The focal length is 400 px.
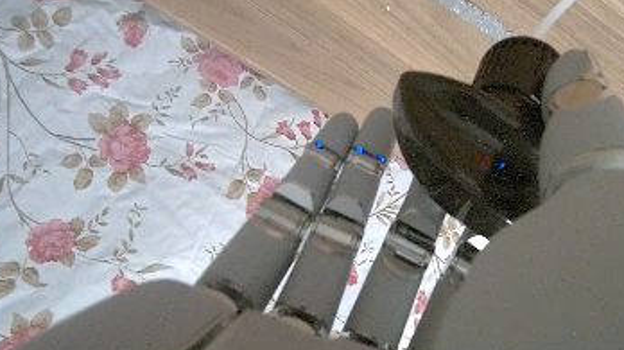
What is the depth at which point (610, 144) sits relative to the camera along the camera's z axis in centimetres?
7.5

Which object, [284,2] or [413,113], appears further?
[284,2]

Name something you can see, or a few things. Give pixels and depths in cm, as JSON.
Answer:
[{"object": "freed pump cap", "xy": [470, 130], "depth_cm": 10.8}]

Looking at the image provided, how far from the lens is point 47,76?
1.904ft

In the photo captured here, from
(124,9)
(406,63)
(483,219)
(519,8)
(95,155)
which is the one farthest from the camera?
(124,9)

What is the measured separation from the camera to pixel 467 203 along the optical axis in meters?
0.10

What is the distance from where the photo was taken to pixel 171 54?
61.7 cm

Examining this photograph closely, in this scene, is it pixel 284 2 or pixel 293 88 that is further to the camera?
pixel 293 88

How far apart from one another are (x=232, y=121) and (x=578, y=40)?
0.43 metres

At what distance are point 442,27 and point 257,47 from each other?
0.834ft

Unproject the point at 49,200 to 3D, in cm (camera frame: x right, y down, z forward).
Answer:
(-29.4, 3.4, 53.5)

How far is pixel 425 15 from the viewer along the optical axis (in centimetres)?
39.5

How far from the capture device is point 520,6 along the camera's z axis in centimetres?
33.7

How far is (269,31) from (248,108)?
11.7cm

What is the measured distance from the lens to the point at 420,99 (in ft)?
0.38

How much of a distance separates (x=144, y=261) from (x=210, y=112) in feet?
0.66

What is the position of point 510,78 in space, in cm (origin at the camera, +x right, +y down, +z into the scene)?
(5.9, -2.7, 11.5)

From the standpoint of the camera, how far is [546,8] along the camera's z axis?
32.7 centimetres
